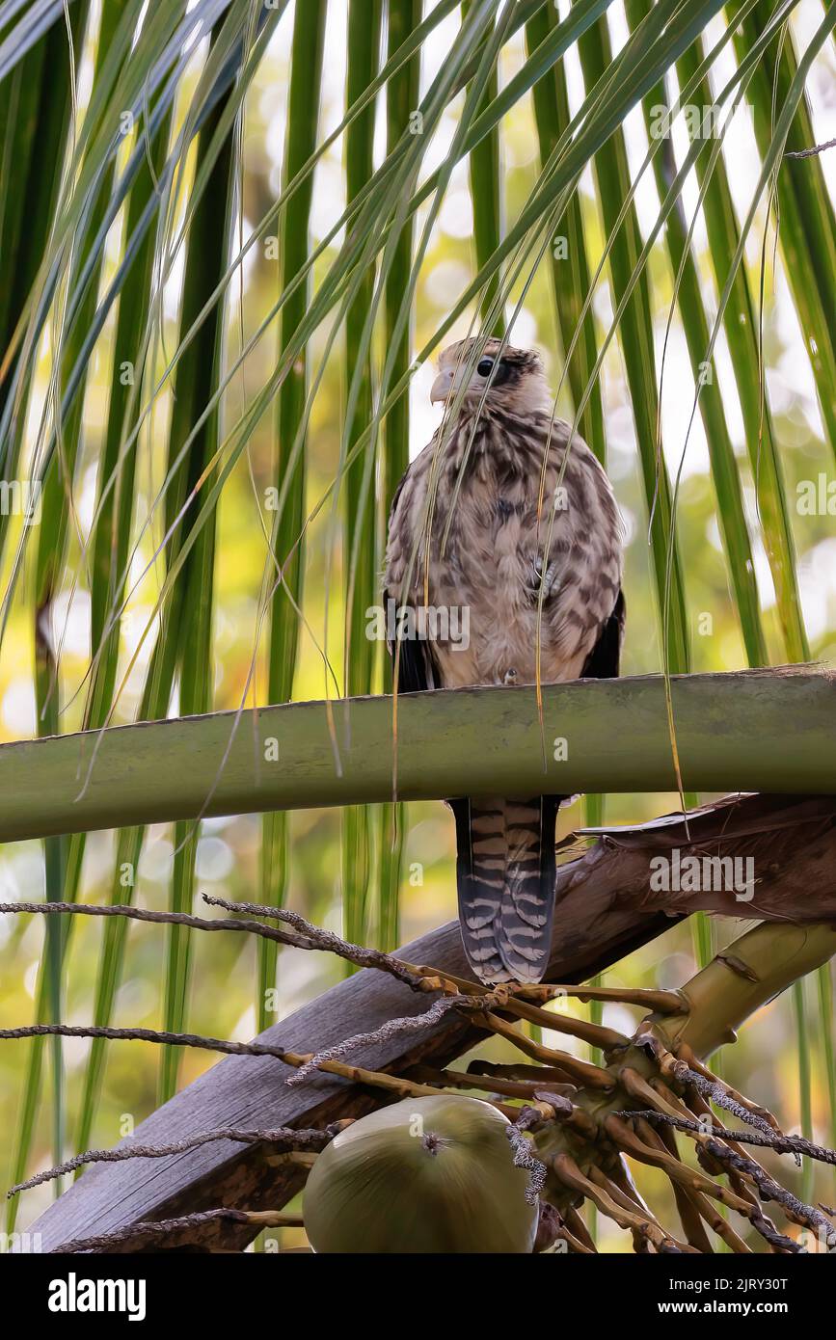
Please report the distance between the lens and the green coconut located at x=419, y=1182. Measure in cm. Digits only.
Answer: 118.1
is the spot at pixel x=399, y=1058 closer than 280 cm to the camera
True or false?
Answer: true
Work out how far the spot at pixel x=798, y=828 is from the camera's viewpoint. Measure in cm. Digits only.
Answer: 135.0
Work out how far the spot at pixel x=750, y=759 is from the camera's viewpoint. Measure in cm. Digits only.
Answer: 121.4
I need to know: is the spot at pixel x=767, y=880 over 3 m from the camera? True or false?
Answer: false
